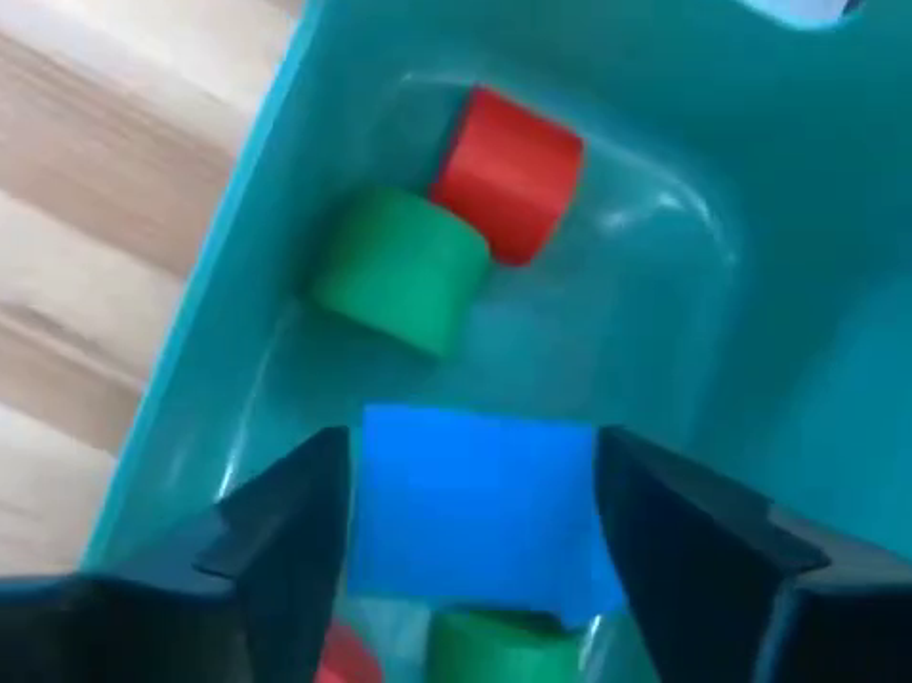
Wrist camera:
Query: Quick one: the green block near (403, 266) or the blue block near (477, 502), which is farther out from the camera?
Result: the green block
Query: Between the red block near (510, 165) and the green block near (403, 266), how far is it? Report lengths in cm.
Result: 3.7 cm
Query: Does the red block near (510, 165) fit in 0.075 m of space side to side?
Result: yes
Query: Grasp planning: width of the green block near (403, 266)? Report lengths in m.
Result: 0.035 m
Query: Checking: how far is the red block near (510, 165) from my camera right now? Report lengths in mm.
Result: 148 mm
